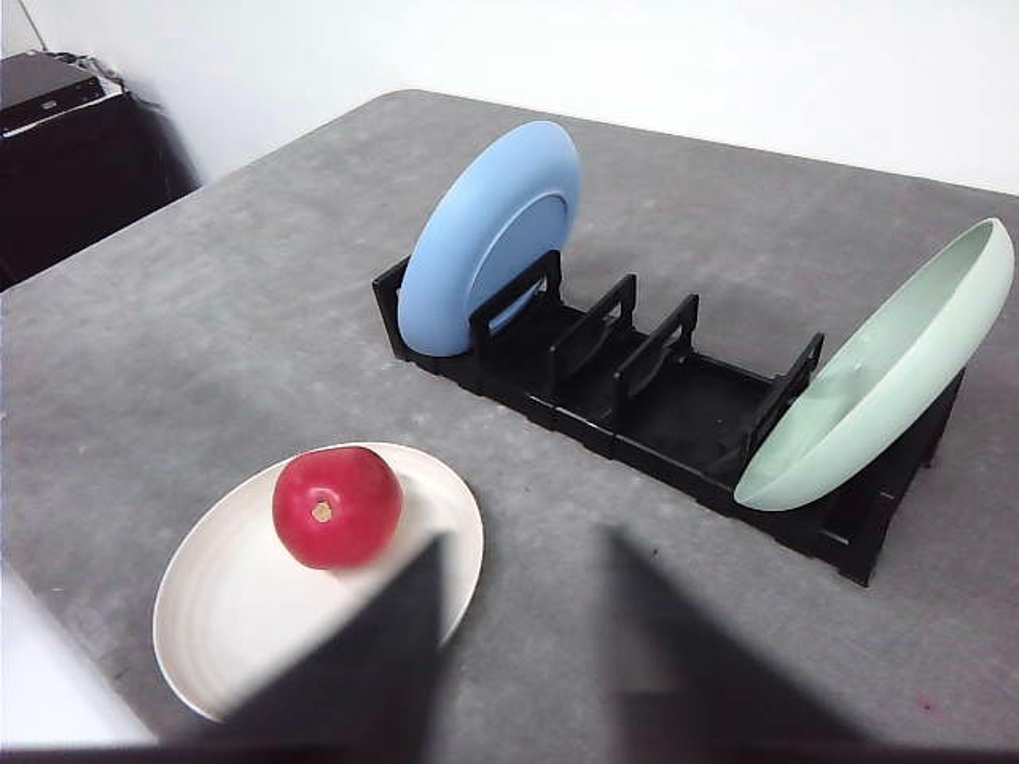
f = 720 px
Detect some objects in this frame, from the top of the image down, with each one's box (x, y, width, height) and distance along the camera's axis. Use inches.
black box: [0, 53, 105, 81]; 61.6 in
blue plate: [398, 121, 182, 236]; 19.1 in
light green plate: [736, 218, 278, 293]; 12.4 in
black dish rack: [373, 250, 590, 336]; 20.4 in
white plate: [153, 442, 329, 279]; 17.8 in
red apple: [272, 446, 131, 122]; 16.4 in

